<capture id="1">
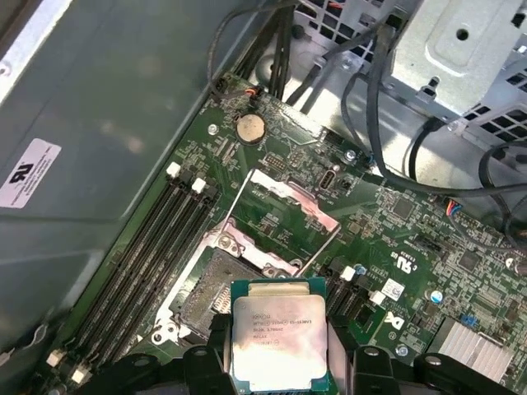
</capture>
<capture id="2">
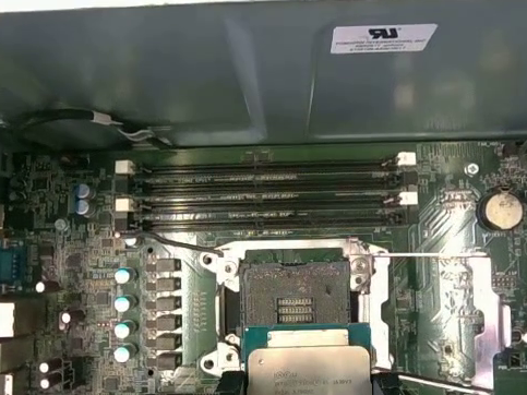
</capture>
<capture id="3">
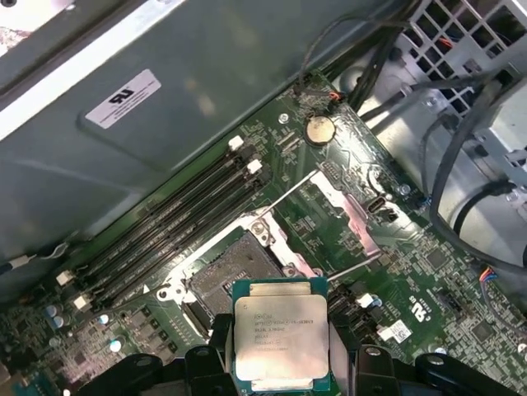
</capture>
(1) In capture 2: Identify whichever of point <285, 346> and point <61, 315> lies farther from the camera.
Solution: That would be point <61, 315>.
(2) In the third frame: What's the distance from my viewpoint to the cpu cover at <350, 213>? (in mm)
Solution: 233 mm from the camera.
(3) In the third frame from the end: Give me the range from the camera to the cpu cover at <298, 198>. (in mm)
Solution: Close to 233 mm.
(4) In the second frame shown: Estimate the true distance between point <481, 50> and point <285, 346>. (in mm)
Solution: It's about 120 mm.
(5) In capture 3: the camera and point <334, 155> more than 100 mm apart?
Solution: Yes
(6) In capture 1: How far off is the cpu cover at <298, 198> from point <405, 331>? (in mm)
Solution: Roughly 118 mm in a straight line.
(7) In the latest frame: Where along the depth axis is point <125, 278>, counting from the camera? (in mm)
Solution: Roughly 232 mm.
